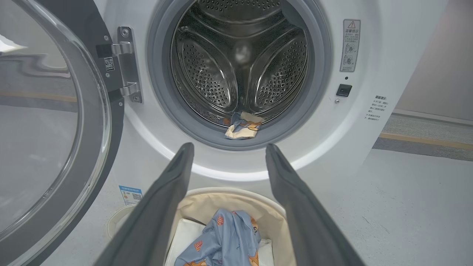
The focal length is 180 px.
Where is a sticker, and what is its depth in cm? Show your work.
Location: (352, 29)
Edges: (348, 71), (352, 19)
Apparent span = sqrt((352 - 348)^2 + (71 - 19)^2) = 52 px
True span: about 8.0 cm
Depth = focal length * true span / apparent span = 180 * 8.0 / 52 = 27.7 cm
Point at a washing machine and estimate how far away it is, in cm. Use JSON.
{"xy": [132, 74], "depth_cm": 34.1}
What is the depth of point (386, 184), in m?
0.838
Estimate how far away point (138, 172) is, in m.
0.467
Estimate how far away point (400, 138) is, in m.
1.042
